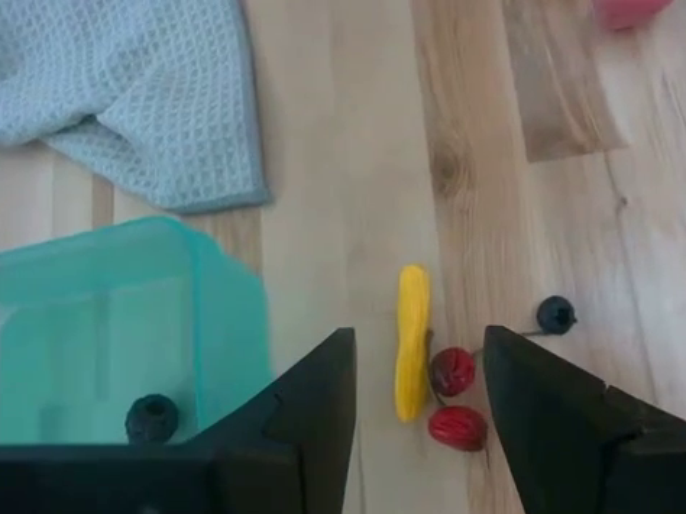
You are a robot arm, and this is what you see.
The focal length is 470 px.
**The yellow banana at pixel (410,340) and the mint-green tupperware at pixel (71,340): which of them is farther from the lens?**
I'd go with the mint-green tupperware.

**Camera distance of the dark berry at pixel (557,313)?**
18.7 cm, roughly.

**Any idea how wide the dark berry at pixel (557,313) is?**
roughly 1.5 cm

